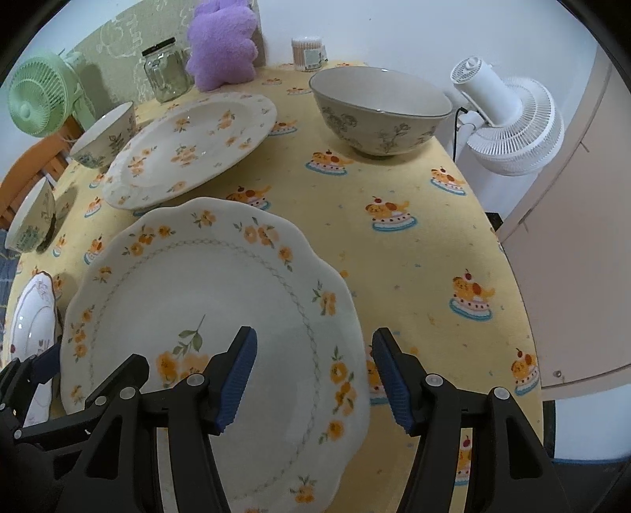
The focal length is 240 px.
> Estimate the true distance between the surface at <462, 113> and the surface at <434, 286>.
~48.1 cm.
> Estimate the true distance between the surface at <158, 178> and the surface at <220, 297>.
~16.6 cm.
> Estimate the true distance between the surface at <157, 198> and the surface at <348, 119>.
~15.5 cm.
> Distance from camera: which is greater, the surface at <278, 105> or the surface at <434, 286>?
The surface at <278, 105>.
> What's the depth of the surface at <158, 178> in this frame?
~20.4 cm.
